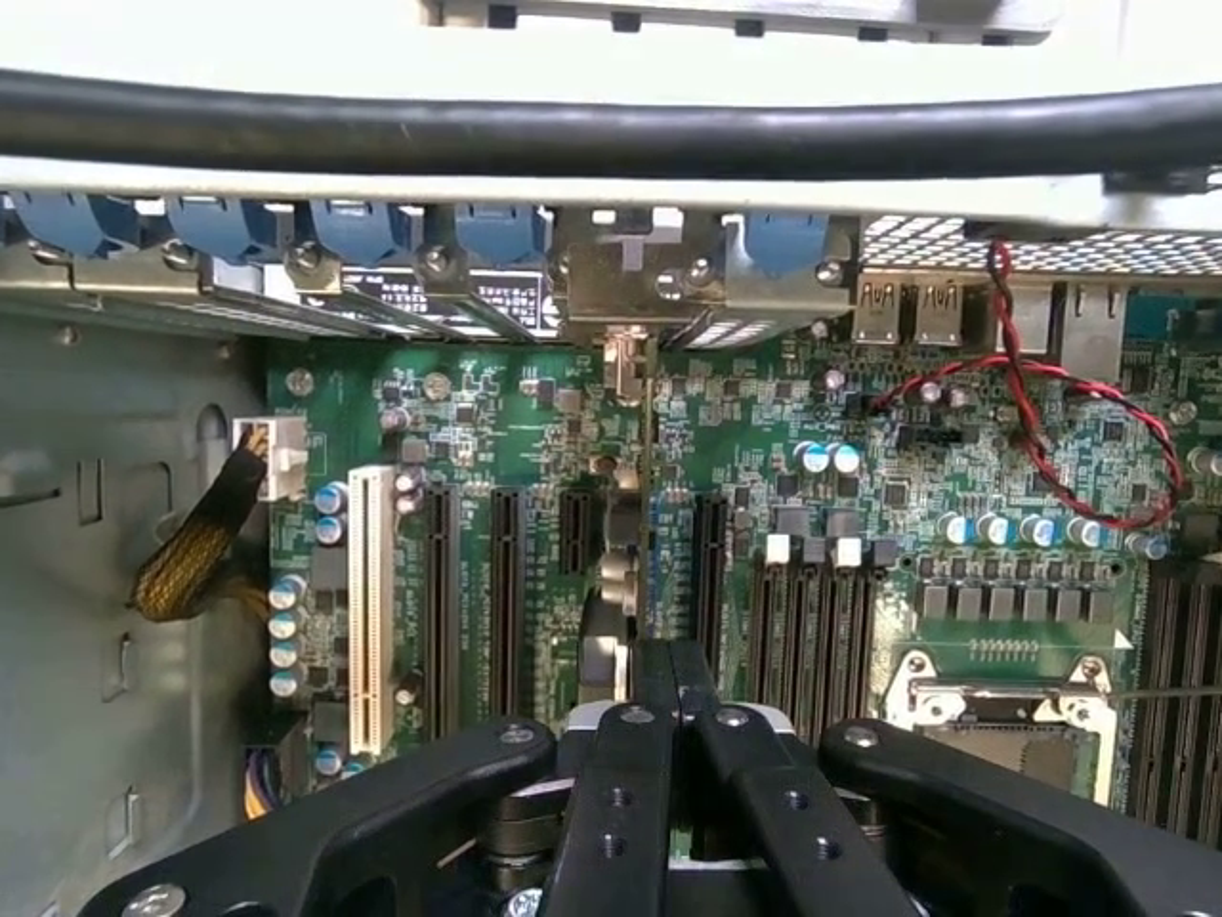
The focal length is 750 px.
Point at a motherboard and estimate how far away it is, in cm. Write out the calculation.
Pixel: (860, 558)
Edge pixels: (272, 553), (1175, 553)
Apparent span = 1175 − 272 = 903 px
Real span ≈ 28.0 cm
Distance from the camera = focal length × real span / apparent span = 750 × 28.0 / 903 = 23.3 cm
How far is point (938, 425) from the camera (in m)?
0.228
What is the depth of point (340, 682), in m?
0.235
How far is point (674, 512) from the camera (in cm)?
23.1
